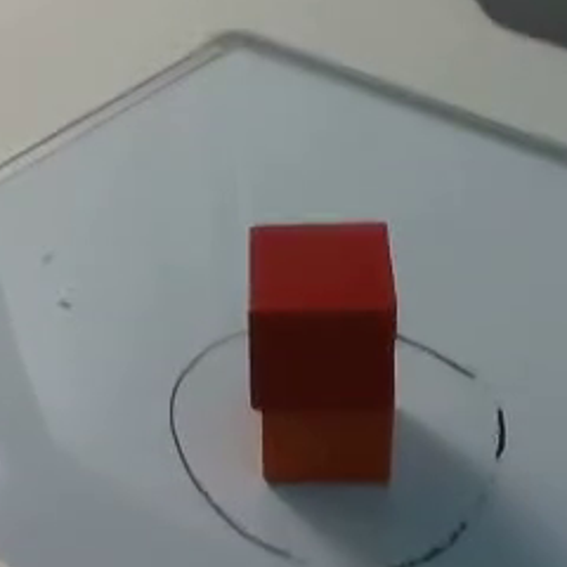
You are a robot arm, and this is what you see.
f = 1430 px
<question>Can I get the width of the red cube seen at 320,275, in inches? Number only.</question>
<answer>1.9</answer>
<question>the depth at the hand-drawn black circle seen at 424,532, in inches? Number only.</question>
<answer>20.8</answer>
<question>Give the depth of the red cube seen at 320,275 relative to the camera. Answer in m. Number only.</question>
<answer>0.490</answer>
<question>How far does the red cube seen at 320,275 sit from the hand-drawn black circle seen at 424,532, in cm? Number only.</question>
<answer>10.8</answer>
